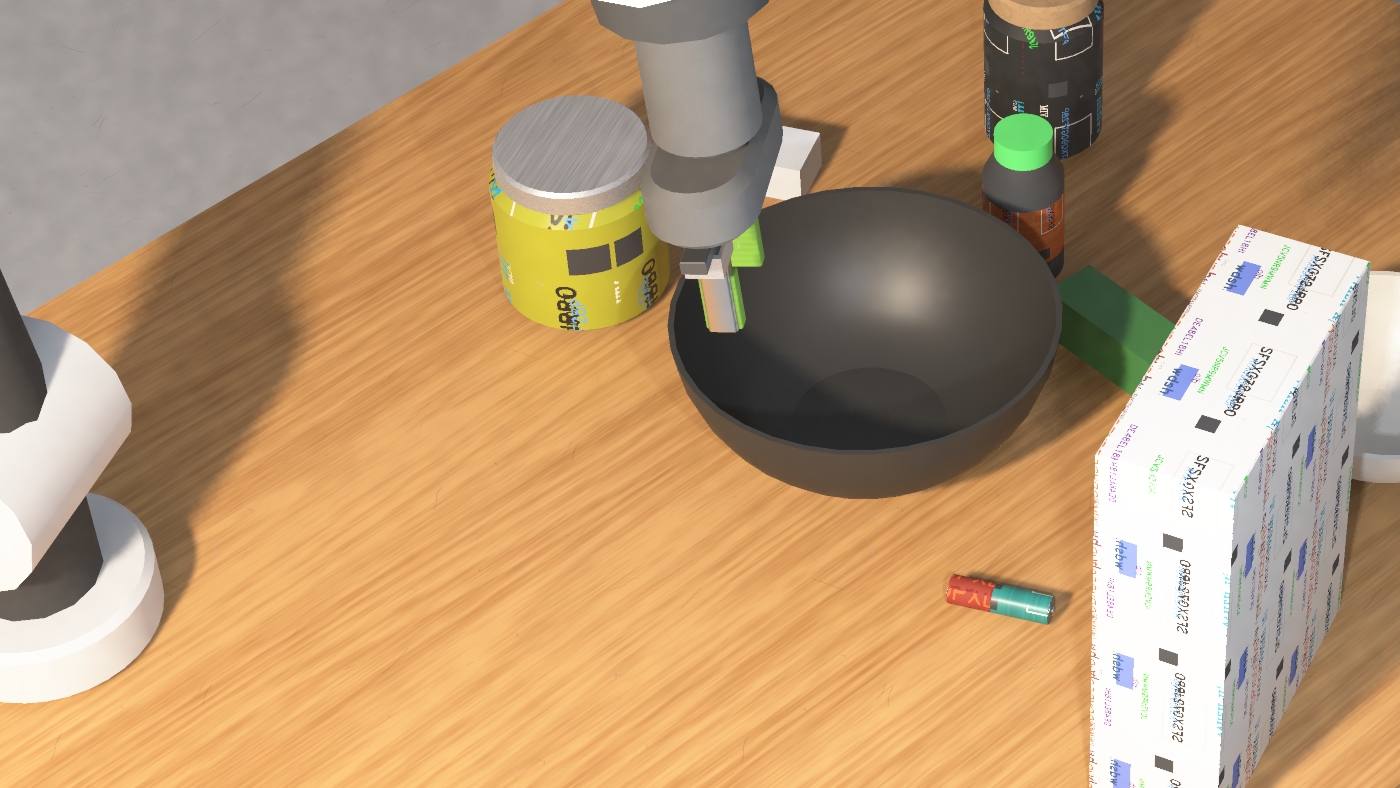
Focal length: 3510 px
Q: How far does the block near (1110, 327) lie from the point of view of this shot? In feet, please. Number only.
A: 5.8
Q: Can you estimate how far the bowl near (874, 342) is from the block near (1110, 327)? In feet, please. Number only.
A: 0.4
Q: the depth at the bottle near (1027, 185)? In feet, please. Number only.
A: 5.9
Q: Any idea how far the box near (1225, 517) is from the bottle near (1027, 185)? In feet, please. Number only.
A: 1.3
